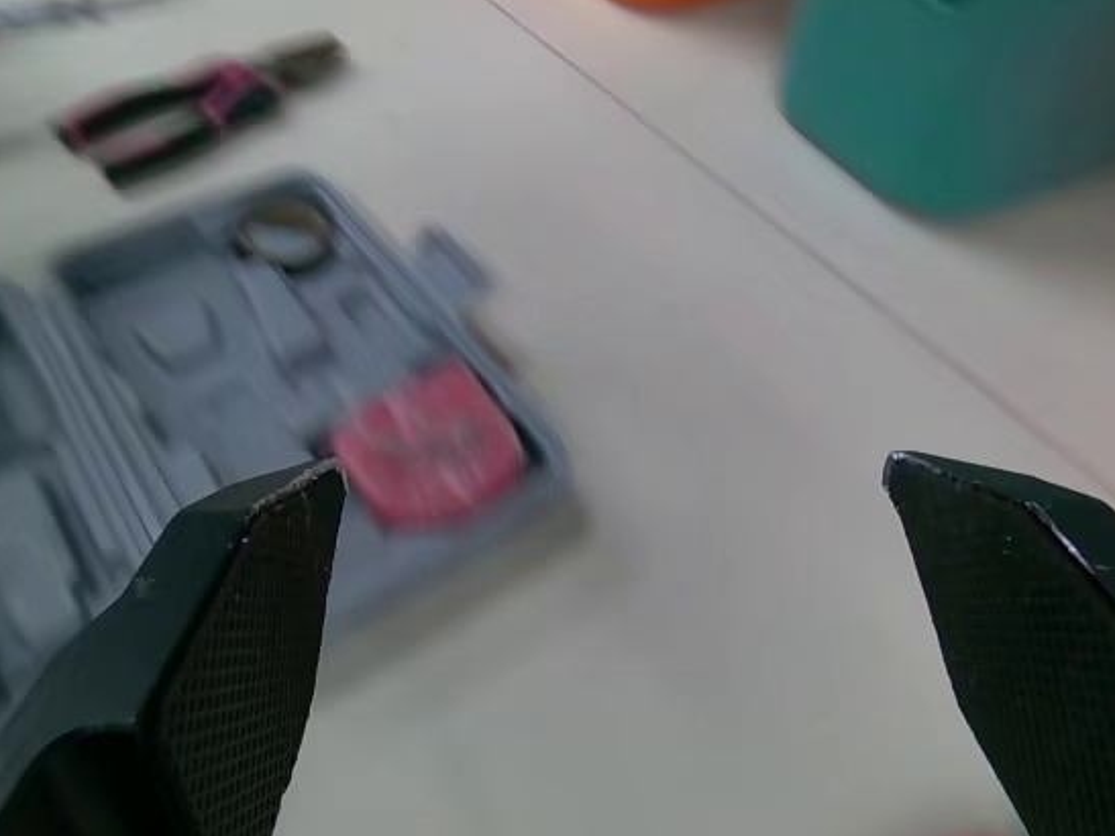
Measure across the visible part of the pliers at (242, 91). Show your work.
True size: about 15.1 cm
Endpoints: (75, 154), (342, 54)
Apparent size = sqrt((342 - 75)^2 + (154 - 54)^2) = 285 px
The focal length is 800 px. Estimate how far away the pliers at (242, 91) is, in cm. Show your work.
Distance from the camera = focal length * true size / apparent size = 800 * 15.1 / 285 = 42.4 cm
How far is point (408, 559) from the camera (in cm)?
25.1
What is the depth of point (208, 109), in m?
0.40
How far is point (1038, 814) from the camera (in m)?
0.07
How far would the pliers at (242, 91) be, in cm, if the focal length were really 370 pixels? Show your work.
Distance from the camera = focal length * true size / apparent size = 370 * 15.1 / 285 = 19.6 cm
